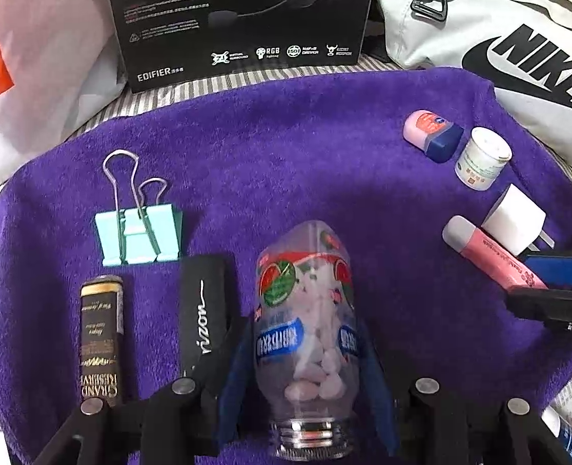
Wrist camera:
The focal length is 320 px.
Q: At what distance from the camera does pixel [94, 304] appear? Give it in millimetres. Leave out the unit.
A: 120
Q: At what distance from the camera does pixel [84, 205] appear? Give it in millimetres. Leave out the unit.
A: 152
Q: At what distance from the camera does pixel [204, 63] appear? Give it in millimetres. Leave out the unit.
A: 232
Q: At what distance from the camera does pixel [69, 183] appear? Give it in millimetres. Leave out the unit.
A: 148
Q: At what distance from the camera does pixel [359, 148] appear? Give it in millimetres. Leave out the unit.
A: 188
Q: At what distance from the camera does pixel [41, 304] appear? Give it in millimetres. Leave out the unit.
A: 116
